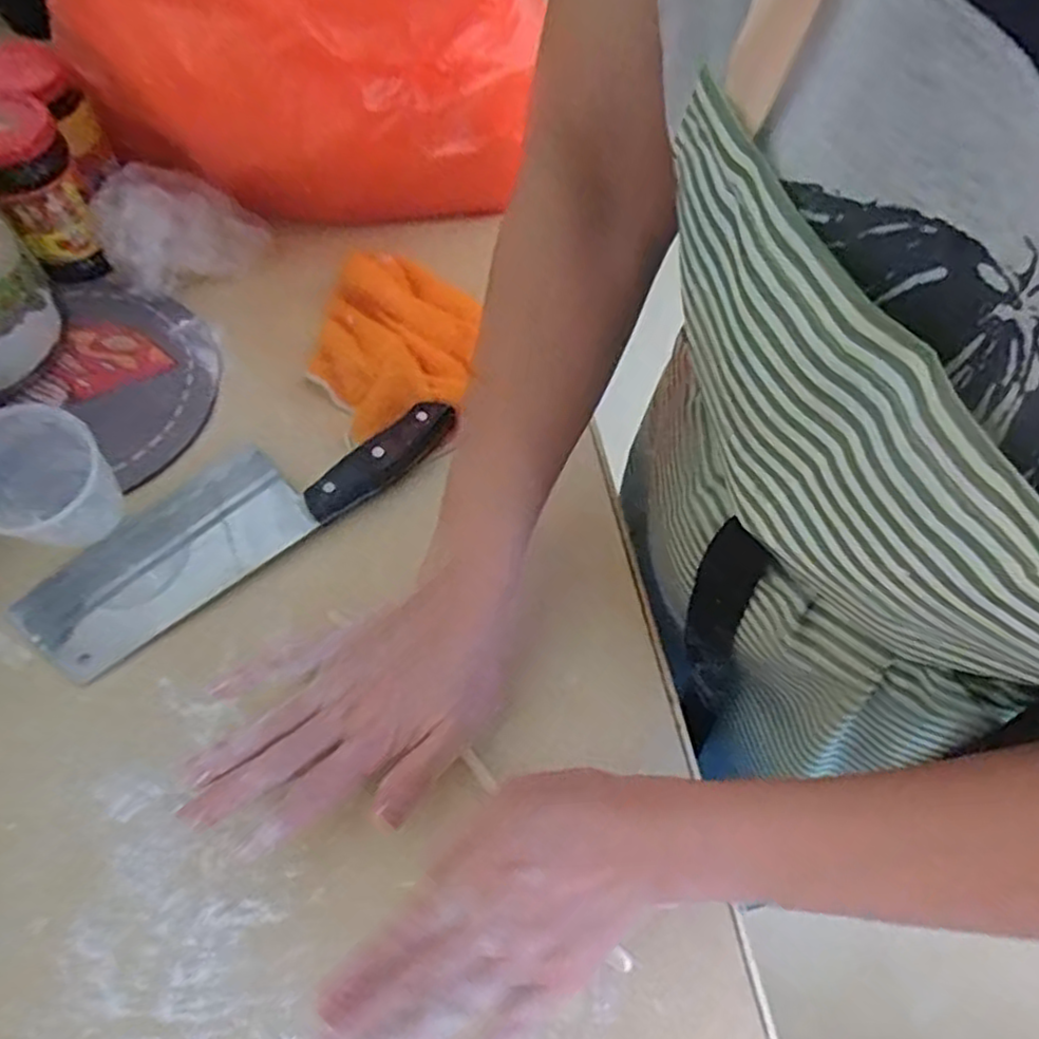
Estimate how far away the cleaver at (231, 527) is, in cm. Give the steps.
Edge pixels: (45, 660), (441, 403)
Physical size ≈ 28.9 cm
Size in the image = √((441 - 45)² + (660 - 403)²) = 472 px
Focal length ≈ 740 px
Distance from the camera = focal length × physical size / size in the image = 740 × 28.9 / 472 = 45.3 cm
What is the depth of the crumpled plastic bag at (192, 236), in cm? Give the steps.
Edge pixels: (97, 228), (269, 229)
Physical size ≈ 12.2 cm
Size in the image = √((269 - 97)² + (229 - 228)²) = 172 px
Distance from the camera = focal length × physical size / size in the image = 740 × 12.2 / 172 = 52.5 cm
